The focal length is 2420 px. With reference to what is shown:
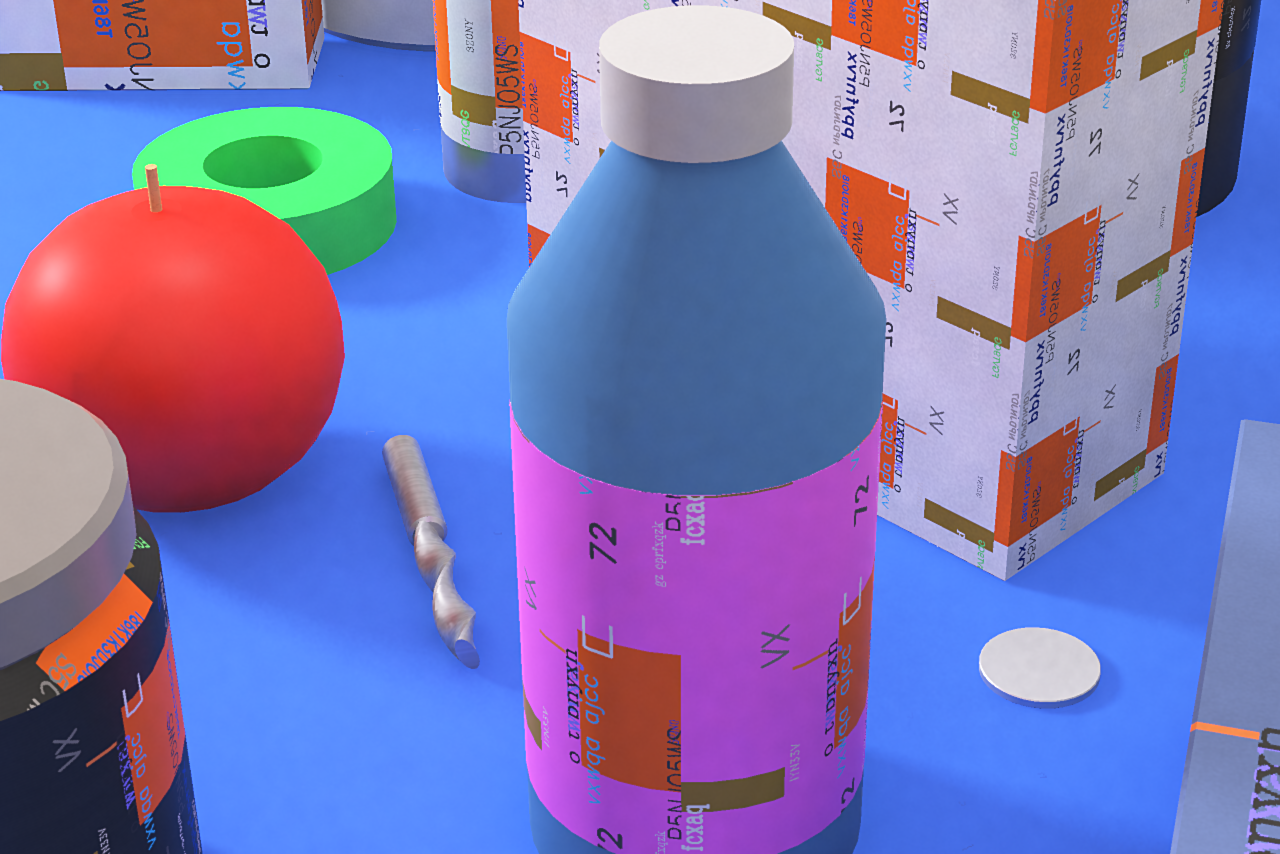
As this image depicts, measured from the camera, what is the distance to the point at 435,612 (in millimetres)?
500

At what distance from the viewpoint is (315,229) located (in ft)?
2.05

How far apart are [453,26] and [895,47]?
0.654ft

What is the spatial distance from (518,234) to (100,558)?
11.65 inches

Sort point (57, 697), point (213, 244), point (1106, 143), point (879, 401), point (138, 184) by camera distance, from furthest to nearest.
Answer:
point (138, 184) > point (213, 244) > point (1106, 143) > point (879, 401) > point (57, 697)

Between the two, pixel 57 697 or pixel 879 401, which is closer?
pixel 57 697

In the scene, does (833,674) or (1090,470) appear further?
(1090,470)

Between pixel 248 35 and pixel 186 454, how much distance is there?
0.25 metres

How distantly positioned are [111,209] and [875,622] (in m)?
0.18

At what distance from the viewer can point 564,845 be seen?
17.06 inches

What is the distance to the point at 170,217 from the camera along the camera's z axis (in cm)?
51.4

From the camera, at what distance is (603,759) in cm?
41.4

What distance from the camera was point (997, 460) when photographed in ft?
1.65

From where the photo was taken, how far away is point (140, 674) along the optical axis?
0.38 metres

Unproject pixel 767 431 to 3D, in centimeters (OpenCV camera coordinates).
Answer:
(2.0, 0.1, 37.5)

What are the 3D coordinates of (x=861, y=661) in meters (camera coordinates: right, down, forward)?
(0.039, 0.041, 0.421)

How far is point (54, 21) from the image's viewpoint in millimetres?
721

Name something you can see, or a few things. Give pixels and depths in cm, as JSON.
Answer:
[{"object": "bottle", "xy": [696, 468], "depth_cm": 37.7}]
